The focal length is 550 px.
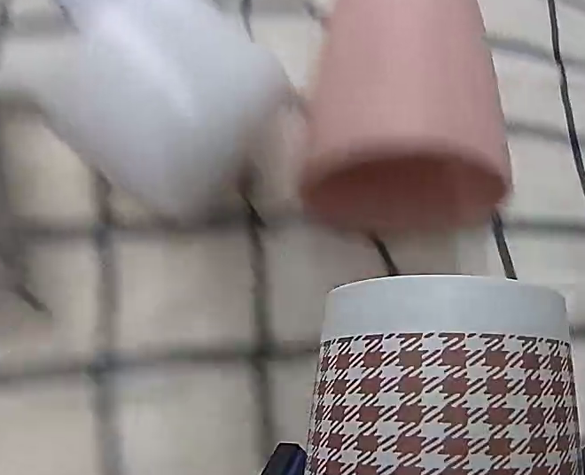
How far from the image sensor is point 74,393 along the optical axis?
0.18 metres

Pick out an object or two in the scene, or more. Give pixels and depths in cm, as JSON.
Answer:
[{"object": "checked tablecloth", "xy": [94, 426], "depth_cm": 17.6}, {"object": "white cup", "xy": [156, 98], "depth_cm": 15.3}, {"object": "pink cup", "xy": [404, 89], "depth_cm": 16.1}]

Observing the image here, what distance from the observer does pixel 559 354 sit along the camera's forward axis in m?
0.09

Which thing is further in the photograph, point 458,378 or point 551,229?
point 551,229

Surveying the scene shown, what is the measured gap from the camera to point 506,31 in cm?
26.6

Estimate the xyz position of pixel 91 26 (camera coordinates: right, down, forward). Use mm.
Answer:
(-63, -64, 149)

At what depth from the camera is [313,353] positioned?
7.78 inches

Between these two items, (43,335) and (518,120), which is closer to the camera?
(43,335)

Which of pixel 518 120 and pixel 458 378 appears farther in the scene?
pixel 518 120

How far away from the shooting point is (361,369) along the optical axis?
0.09 metres

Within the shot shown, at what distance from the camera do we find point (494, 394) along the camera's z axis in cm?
8.2

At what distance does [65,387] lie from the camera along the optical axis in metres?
0.18

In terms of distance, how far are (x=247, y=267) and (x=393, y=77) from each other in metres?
0.09

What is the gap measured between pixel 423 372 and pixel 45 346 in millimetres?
148

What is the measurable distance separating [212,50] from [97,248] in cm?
8.3

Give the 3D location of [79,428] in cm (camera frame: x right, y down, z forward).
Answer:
(-7.9, 6.2, 17.5)

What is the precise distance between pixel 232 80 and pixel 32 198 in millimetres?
95

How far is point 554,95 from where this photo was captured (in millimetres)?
260
